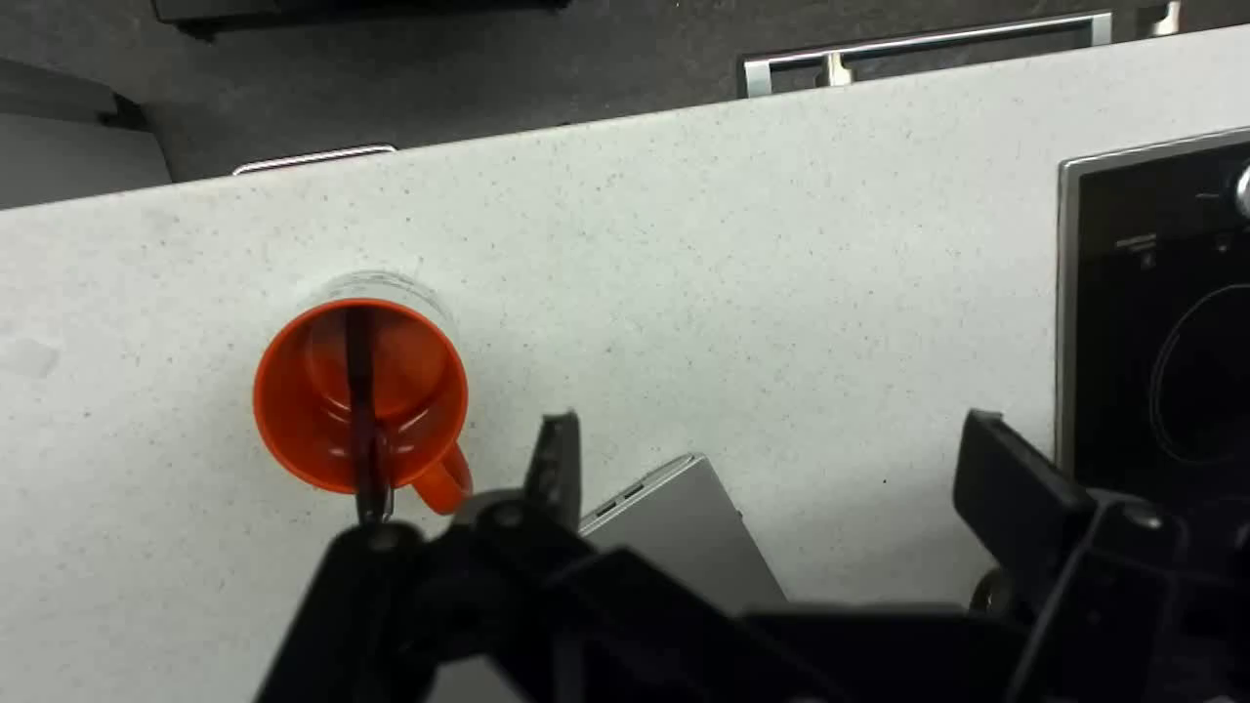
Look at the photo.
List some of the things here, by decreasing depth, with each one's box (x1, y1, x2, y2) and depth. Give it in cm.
- black cooktop: [1057, 130, 1250, 504], 52.1 cm
- silver laptop: [429, 454, 785, 703], 42.9 cm
- orange and white mug: [253, 270, 472, 515], 32.1 cm

